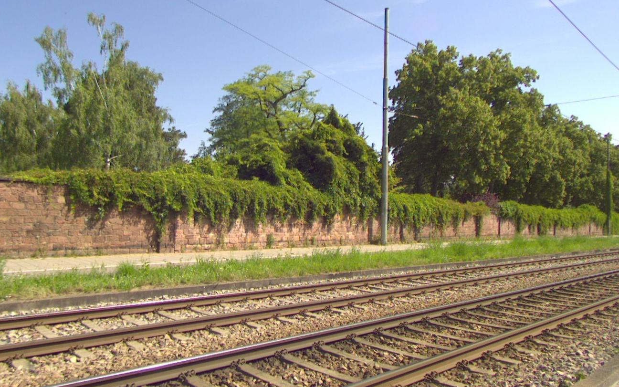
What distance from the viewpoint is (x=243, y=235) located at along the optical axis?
17835 millimetres

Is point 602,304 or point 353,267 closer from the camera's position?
point 602,304

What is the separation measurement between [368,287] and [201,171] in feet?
29.4

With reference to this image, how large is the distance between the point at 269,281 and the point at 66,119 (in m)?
22.1

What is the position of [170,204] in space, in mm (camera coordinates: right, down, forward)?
(-4505, 349, 14903)

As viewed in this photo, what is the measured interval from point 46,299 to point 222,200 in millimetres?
9996

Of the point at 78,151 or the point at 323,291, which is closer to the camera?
the point at 323,291

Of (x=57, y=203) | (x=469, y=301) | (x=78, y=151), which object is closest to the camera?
(x=469, y=301)

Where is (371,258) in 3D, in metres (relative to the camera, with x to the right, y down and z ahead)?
(1.79, 1.86, 14.23)

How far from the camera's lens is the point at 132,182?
46.3ft

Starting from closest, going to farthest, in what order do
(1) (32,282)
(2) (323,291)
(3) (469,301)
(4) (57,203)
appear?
(1) (32,282) < (3) (469,301) < (2) (323,291) < (4) (57,203)

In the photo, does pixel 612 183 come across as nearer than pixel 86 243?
No

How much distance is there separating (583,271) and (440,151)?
23693mm

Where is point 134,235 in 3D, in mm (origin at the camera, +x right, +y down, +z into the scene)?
(-5500, 1275, 14313)

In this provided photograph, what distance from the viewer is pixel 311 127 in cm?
2233

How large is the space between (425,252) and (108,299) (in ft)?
40.2

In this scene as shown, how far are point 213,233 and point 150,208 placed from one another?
9.48ft

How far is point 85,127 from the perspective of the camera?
27.7 m

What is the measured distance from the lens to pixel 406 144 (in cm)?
4165

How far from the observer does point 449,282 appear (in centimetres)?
1174

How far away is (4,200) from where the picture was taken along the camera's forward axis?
11.6 meters

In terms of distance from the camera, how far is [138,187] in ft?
46.6

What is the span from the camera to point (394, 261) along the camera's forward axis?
14507 millimetres
